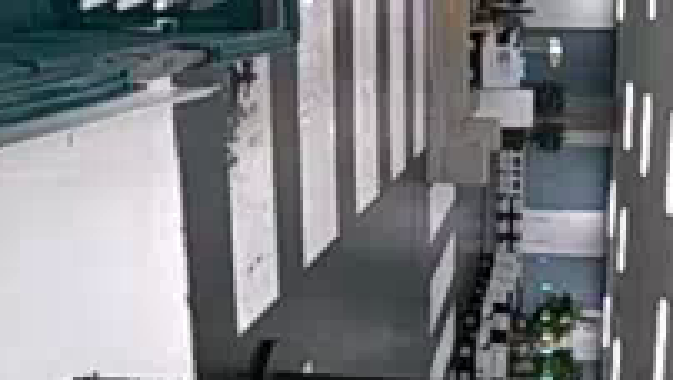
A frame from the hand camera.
**What distance is the surface at (411, 45) from the camera at?**
Approx. 18.4 feet.

**Need the farther of the surface at (18, 78) and the surface at (248, 15) from the camera.**
The surface at (248, 15).

**The surface at (261, 125) or the surface at (348, 138): which one is nearer the camera?**
The surface at (261, 125).

